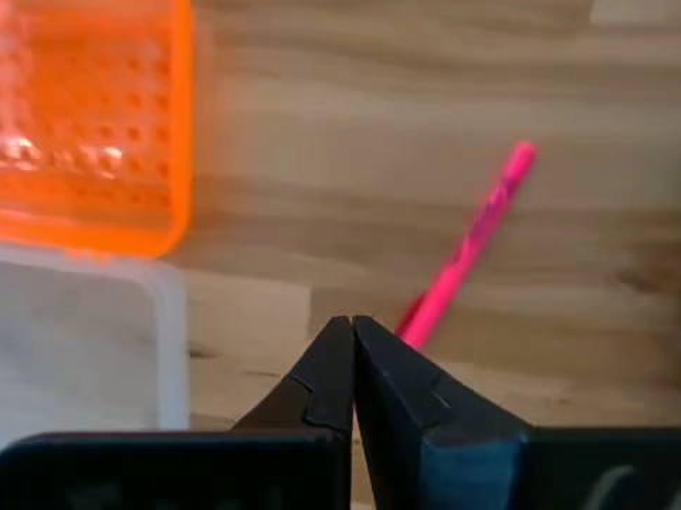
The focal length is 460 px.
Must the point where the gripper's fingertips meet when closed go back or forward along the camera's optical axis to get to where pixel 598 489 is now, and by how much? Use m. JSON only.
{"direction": "back", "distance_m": 0.073}

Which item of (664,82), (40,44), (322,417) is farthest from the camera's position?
(40,44)

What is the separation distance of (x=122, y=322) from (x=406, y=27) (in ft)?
0.734

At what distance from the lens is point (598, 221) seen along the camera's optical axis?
0.738 feet

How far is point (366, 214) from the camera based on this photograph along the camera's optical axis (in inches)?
9.31

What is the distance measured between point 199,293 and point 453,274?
0.459 feet

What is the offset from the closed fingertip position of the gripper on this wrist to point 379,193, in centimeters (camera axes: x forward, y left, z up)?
(12.4, -1.6, 5.0)

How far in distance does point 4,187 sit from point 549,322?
31.3cm

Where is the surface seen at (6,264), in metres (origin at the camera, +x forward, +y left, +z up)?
(0.267, 0.206, -0.006)

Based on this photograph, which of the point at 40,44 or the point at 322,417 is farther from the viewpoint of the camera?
the point at 40,44

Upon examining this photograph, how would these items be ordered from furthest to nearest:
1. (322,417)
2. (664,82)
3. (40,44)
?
(40,44) → (664,82) → (322,417)

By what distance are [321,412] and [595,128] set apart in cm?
20.9

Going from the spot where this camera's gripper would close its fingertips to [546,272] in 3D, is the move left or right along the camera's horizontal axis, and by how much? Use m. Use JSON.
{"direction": "right", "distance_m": 0.098}

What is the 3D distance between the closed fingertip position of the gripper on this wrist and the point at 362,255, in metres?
0.134

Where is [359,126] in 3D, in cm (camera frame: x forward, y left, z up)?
(22.7, -0.9, 6.3)

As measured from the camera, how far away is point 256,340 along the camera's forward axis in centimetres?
26.1

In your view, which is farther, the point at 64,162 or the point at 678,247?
the point at 64,162

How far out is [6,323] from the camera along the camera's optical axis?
27.7cm

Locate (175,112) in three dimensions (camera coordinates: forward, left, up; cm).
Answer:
(23.5, 8.7, 7.5)

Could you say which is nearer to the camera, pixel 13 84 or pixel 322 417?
pixel 322 417

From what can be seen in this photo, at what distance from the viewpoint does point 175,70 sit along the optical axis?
22.9 cm

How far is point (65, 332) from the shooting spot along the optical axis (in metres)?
0.272

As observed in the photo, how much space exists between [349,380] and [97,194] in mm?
232

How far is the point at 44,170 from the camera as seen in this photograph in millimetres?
251

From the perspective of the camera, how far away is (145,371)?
27.3cm

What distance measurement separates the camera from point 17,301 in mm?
272

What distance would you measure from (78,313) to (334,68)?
8.13 inches
